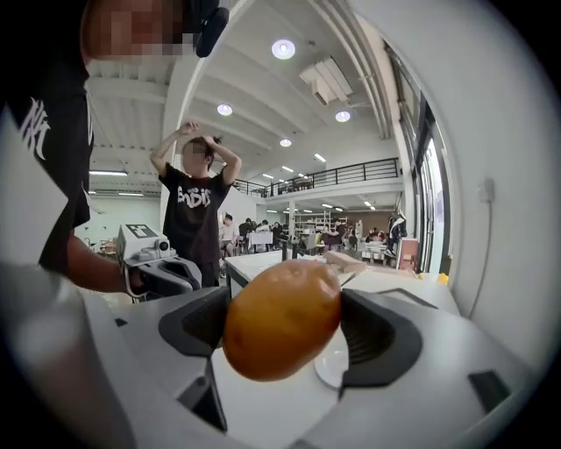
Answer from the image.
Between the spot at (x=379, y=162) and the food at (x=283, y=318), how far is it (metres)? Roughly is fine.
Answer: 6.12 m
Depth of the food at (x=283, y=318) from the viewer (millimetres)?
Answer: 64 mm
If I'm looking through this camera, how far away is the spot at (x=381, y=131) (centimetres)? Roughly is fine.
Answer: 369 cm
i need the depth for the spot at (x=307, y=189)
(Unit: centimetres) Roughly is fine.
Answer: 603 cm
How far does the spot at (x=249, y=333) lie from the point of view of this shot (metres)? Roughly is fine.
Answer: 0.06 m
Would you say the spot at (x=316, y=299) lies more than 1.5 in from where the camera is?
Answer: yes
